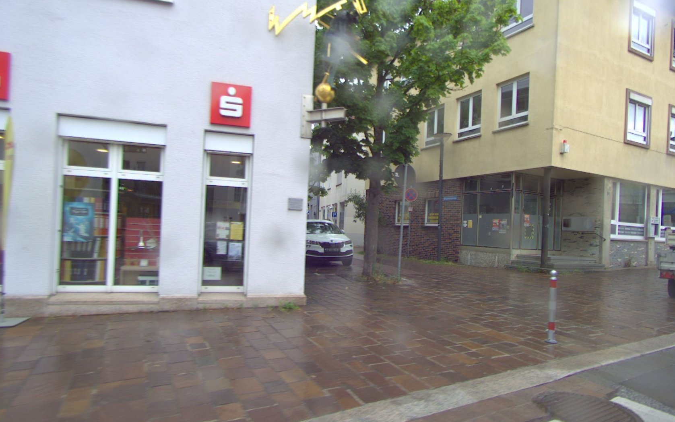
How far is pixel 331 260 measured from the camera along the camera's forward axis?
14681 mm

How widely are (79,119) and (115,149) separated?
24.6 inches

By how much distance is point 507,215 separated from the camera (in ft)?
48.4

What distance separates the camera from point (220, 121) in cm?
647

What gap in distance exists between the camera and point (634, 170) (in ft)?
51.7

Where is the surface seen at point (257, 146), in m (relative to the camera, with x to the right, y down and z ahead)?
(-1.35, -1.03, 6.66)

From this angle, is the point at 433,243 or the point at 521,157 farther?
the point at 433,243

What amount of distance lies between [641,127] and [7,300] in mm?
20158

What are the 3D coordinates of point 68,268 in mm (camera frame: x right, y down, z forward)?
(-4311, 880, 6151)

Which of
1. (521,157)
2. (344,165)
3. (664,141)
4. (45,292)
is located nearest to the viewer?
(45,292)

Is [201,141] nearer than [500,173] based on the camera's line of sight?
Yes

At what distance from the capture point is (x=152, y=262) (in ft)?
22.3

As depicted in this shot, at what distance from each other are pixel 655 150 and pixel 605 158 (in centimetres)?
359

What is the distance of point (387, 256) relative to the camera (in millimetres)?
17916

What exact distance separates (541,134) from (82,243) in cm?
1341

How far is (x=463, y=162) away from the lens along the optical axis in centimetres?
1639

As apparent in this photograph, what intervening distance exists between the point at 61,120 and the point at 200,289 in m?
3.27

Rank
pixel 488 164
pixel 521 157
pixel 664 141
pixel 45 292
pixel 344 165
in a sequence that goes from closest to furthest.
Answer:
pixel 45 292
pixel 344 165
pixel 521 157
pixel 488 164
pixel 664 141

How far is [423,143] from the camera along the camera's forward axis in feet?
61.4

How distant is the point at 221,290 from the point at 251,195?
5.37ft

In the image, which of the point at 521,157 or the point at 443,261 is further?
the point at 443,261

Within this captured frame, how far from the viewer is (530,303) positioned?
5.32m

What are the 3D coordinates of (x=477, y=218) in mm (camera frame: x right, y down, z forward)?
(5536, 313, 15886)
